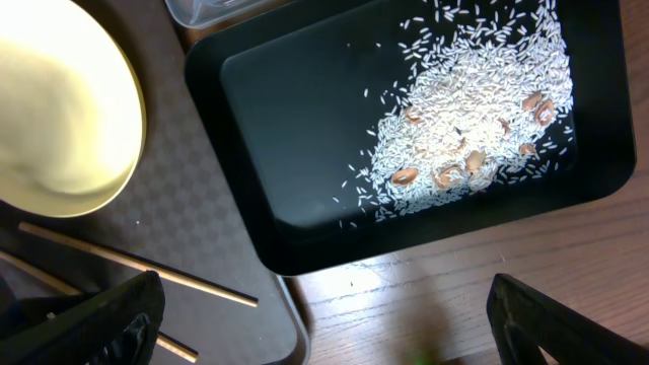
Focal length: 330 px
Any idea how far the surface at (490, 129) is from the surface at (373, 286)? About 6.6 in apart.
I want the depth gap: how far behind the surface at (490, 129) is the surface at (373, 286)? It's 2.0 in farther away.
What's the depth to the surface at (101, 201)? Approximately 11.4 in.
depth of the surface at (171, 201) The depth is 11.6 in.
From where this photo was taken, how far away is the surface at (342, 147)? 10.6 in, roughly.
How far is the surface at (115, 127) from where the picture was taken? 11.0 in from the camera.
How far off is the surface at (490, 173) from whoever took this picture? I'd say 10.3 in.
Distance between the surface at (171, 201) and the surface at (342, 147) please Just about 6.3 in.
